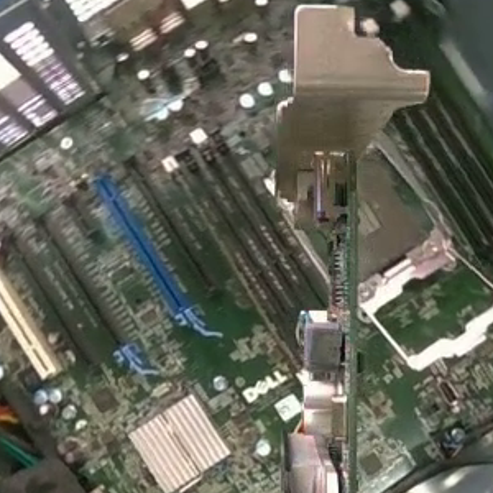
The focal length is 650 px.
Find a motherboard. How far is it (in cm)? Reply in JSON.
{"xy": [135, 275], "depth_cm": 37.4}
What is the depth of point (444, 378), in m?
0.38
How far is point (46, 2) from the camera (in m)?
0.30
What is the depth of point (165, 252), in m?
0.37
